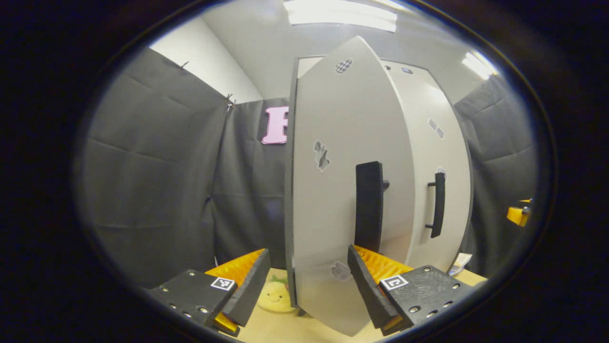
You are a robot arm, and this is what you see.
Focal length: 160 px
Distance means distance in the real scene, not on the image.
- What distance is there between the spot at pixel x=220, y=157 and the spot at pixel x=219, y=246?
- Close to 0.63 m.
- What's the distance to the spot at pixel x=219, y=246 from the camera position?
- Roughly 0.75 m.
- The spot at pixel x=220, y=157 — depth?
- Somewhere near 0.79 m.
